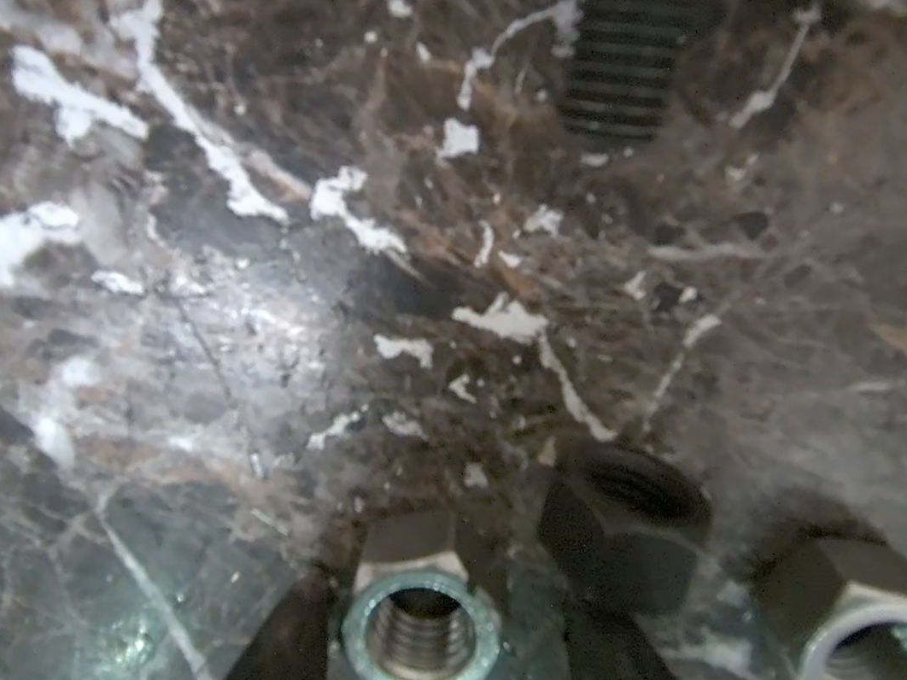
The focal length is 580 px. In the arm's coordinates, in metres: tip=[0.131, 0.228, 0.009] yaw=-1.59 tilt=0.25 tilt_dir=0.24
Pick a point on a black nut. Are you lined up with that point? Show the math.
Black nut: at (623, 515)
Going straight down, the gripper lands at: (449, 611)
Error right in the picture ≈ 0.023 m
Error up in the picture ≈ 0.026 m
Picture right, in the arm's axes = (cos(yaw), sin(yaw)) = (cos(-1.59), sin(-1.59)) = (-0.019, -1.000)
Picture up, in the arm's axes = (-sin(yaw), cos(yaw)) = (1.000, -0.019)
Move = error right × picture right + error up × picture up = 0.023 × (-0.019, -1.000) + 0.026 × (1.000, -0.019) = (0.026, -0.023) m
Target = tip + move = (0.131, 0.228) + (0.026, -0.023) = (0.157, 0.205) m
Length of the move = √(0.026² + (-0.023)²) = 0.035 m
Lined up (within 0.02 m)? 0.035 ≥ 0.02, so no
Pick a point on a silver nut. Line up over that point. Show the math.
Silver nut: at (856, 618)
Going straight down, the gripper lands at: (449, 611)
Error right in the picture ≈ 0.058 m
Error up in the picture ≈ 0.010 m
Picture right, in the arm's axes = (cos(yaw), sin(yaw)) = (cos(-1.59), sin(-1.59)) = (-0.019, -1.000)
Picture up, in the arm's axes = (-sin(yaw), cos(yaw)) = (1.000, -0.019)
Move = error right × picture right + error up × picture up = 0.058 × (-0.019, -1.000) + 0.010 × (1.000, -0.019) = (0.009, -0.058) m
Target = tip + move = (0.131, 0.228) + (0.009, -0.058) = (0.140, 0.170) m
Length of the move = √(0.009² + (-0.058)²) = 0.059 m
Lined up before the move (within 0.02 m)? 0.059 ≥ 0.02, so no
